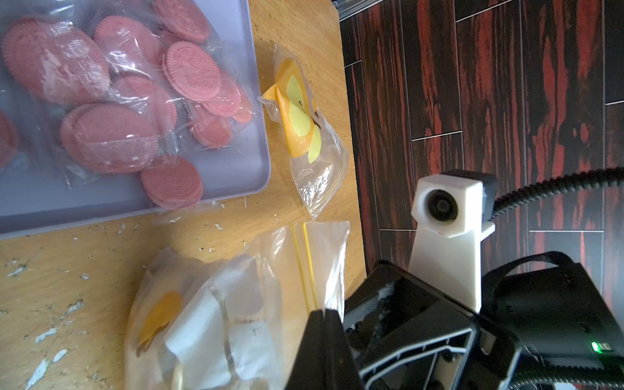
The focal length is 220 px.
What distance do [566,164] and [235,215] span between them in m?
0.64

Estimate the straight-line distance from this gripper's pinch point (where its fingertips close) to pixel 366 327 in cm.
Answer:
6.0

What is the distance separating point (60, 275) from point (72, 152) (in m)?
0.07

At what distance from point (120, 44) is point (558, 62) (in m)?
0.68

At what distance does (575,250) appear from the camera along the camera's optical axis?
0.46 meters

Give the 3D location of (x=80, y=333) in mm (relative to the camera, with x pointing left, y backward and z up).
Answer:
(161, -147, -85)

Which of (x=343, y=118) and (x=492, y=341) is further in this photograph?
(x=343, y=118)

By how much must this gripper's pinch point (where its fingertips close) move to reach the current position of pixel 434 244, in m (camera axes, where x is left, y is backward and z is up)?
(-0.076, -0.049, 0.022)

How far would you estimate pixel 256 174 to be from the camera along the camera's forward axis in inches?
11.20

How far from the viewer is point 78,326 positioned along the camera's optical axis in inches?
5.74

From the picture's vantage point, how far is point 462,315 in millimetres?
122

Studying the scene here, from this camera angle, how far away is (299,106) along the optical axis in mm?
265

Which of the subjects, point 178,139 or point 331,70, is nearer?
point 178,139

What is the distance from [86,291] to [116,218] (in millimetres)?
49

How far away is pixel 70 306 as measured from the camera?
143mm

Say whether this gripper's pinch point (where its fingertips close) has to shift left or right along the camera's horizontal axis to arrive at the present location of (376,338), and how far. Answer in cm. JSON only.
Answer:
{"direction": "right", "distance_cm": 3.5}

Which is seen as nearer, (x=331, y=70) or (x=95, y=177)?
(x=95, y=177)

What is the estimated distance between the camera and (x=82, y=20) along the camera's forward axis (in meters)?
0.15

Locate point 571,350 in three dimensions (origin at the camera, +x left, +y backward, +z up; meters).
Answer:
(-0.152, -0.131, -0.086)

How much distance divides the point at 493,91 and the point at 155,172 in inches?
24.60

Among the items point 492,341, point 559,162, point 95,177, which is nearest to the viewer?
point 492,341

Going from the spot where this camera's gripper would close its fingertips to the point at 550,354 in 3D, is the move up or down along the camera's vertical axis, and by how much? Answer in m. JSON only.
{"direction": "down", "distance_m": 0.044}

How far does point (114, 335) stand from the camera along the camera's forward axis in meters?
0.16

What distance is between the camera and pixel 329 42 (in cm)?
50.0

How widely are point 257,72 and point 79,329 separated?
0.929 ft

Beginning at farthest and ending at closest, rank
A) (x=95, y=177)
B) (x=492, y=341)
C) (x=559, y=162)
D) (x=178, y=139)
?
(x=559, y=162)
(x=178, y=139)
(x=95, y=177)
(x=492, y=341)

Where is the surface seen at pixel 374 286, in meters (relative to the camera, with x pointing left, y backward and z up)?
(-0.038, -0.152, -0.058)
